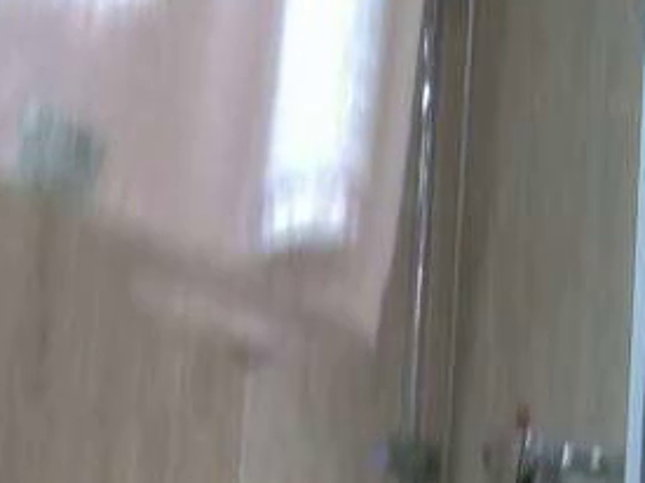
Input: What depth would a depth sensor at the camera report for the spot at pixel <594, 477>?
[1] 233mm
[2] 854mm
[3] 446mm
[4] 122mm
Output: [2]
Input: What distance is the spot at pixel <367, 456> from the camera at?
[1] 1107mm
[2] 2229mm
[3] 4488mm
Output: [1]
Input: farther from camera: the spot at pixel <219, 207> than the spot at pixel <578, 125>?
[1] Yes
[2] No
Output: [2]
Input: Find which of the spot at pixel <191, 404> and the spot at pixel <352, 153> lies farther from the camera.
[1] the spot at pixel <191, 404>
[2] the spot at pixel <352, 153>
Output: [1]
Input: Give the 3D distance separating the spot at pixel <594, 477> and the spot at pixel <578, 125>.
[1] 318mm
[2] 451mm
Output: [1]
